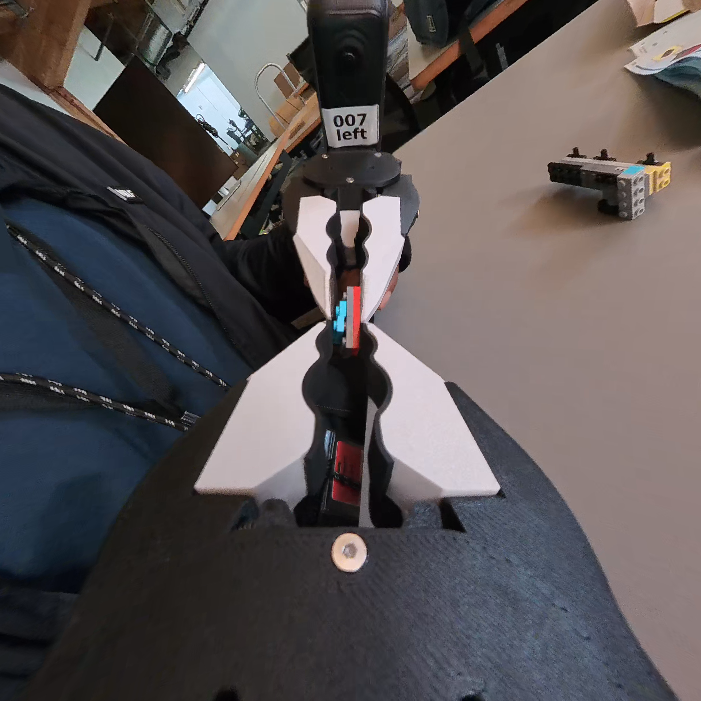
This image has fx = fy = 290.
Please tell me the depth of the table located at <531, 341> as seen from the camera.
a) 77.7 cm
b) 20.1 cm
c) 152.6 cm
d) 39.6 cm
b) 20.1 cm
Please tell me the depth of the spot at <479, 602> as seen from the camera.
a) 4.5 cm
b) 2.2 cm
c) 9.3 cm
d) 1.1 cm
a) 4.5 cm
Please tell me the depth of the spot at <519, 101> as seen from the camera.
a) 165.8 cm
b) 36.3 cm
c) 77.5 cm
b) 36.3 cm
Please tell me the depth of the spot at <553, 117> as seen from the camera.
a) 14.0 cm
b) 30.8 cm
b) 30.8 cm
